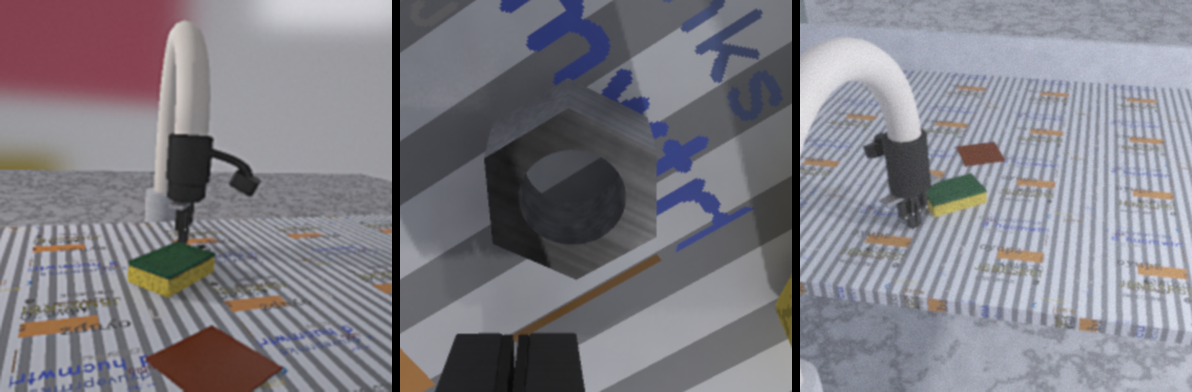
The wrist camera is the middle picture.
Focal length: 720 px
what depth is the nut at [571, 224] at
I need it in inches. 4.7 inches
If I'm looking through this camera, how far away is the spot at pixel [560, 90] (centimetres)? 11.1 centimetres
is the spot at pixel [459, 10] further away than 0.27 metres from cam no
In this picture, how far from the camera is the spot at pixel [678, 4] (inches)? 4.3 inches
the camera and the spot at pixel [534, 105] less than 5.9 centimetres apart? no
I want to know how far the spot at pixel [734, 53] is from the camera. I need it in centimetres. 11.4 centimetres
